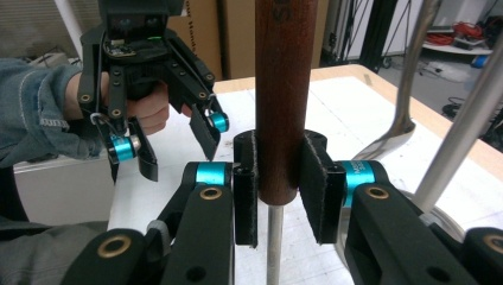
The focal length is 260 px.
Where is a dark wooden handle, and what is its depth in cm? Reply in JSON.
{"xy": [285, 17], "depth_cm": 7.3}
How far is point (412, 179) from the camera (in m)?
0.350
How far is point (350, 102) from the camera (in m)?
0.516
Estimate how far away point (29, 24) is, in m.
2.014
